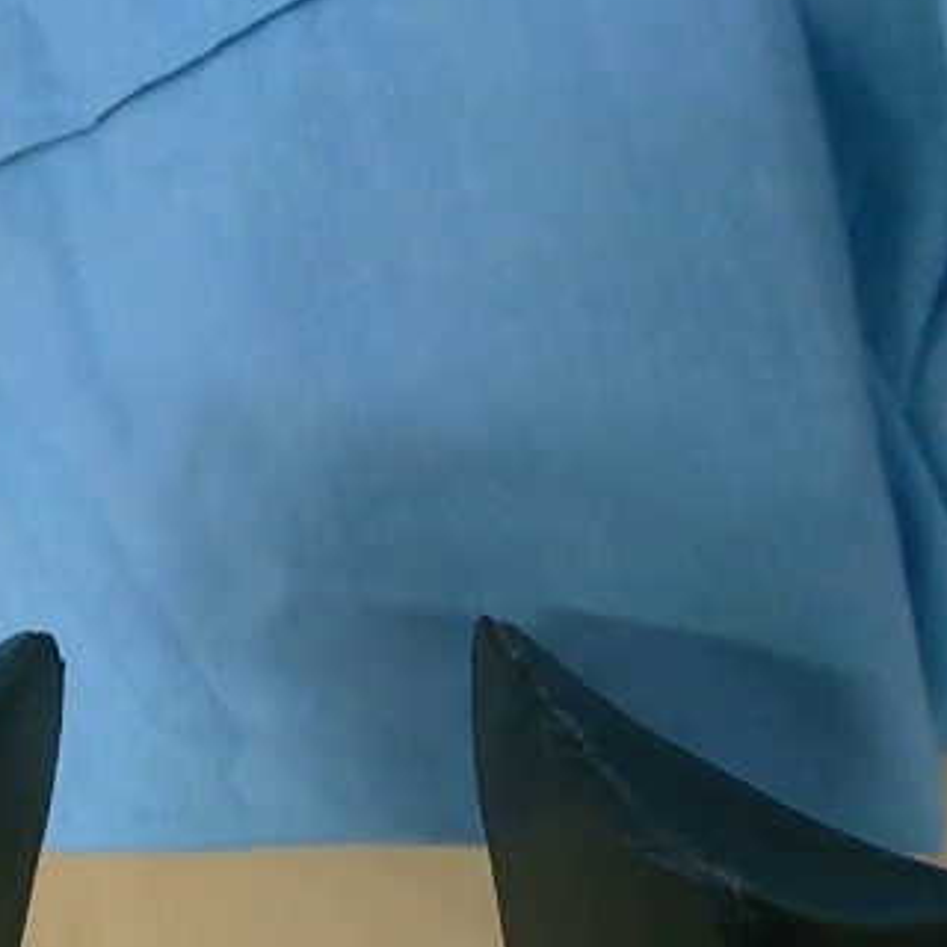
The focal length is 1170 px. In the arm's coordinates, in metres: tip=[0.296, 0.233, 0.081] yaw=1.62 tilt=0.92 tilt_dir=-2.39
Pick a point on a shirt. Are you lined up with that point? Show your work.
Shirt: pixel (389, 321)
Spot straight below the gripper: (390, 607)
Error right in the image ≈ 0.000 m
Error up in the image ≈ 0.041 m
Image right, in the arm's axes = (cos(yaw), sin(yaw)) = (cos(1.62), sin(1.62)) = (-0.049, 0.999)
Image up, in the arm's axes = (-sin(yaw), cos(yaw)) = (-0.999, -0.049)
Move = error right × image right + error up × image up = 0.000 × (-0.049, 0.999) + 0.041 × (-0.999, -0.049) = (-0.041, -0.002) m
Target = tip + move = (0.296, 0.233) + (-0.041, -0.002) = (0.255, 0.231) m
Length of the move = √((-0.041)² + (-0.002)²) = 0.041 m
Lined up (within 0.02 m)? 0.041 ≥ 0.02, so no
